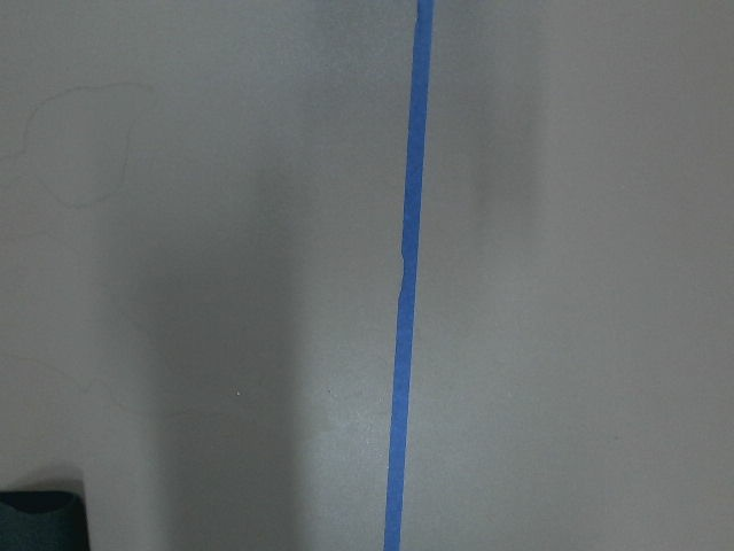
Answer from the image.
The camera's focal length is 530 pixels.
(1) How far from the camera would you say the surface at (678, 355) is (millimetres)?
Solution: about 321 millimetres
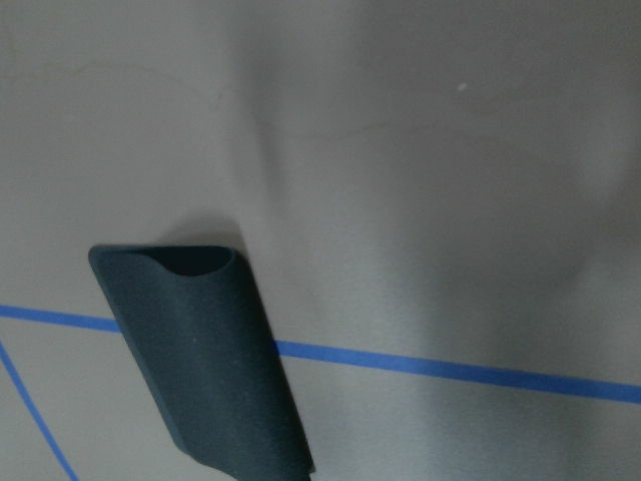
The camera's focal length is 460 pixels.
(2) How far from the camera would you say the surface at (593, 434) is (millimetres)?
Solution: about 202 millimetres
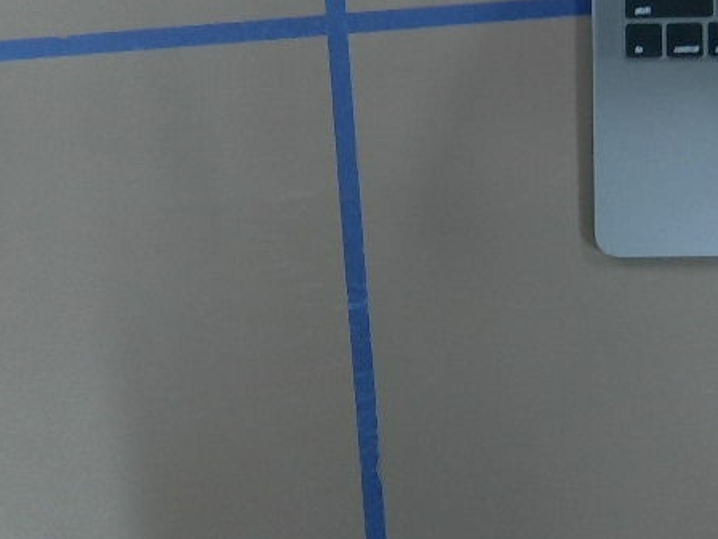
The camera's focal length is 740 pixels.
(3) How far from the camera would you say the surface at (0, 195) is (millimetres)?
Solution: about 374 millimetres
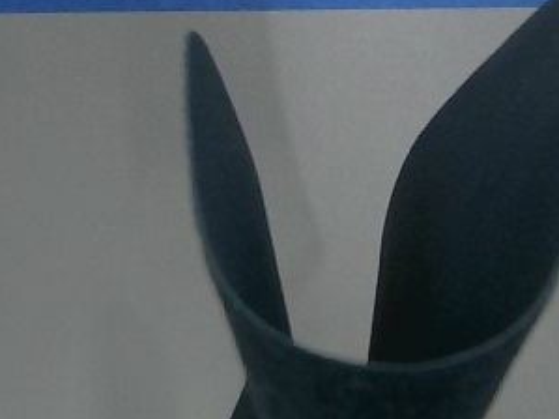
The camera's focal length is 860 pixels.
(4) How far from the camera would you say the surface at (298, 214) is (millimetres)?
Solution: about 343 millimetres
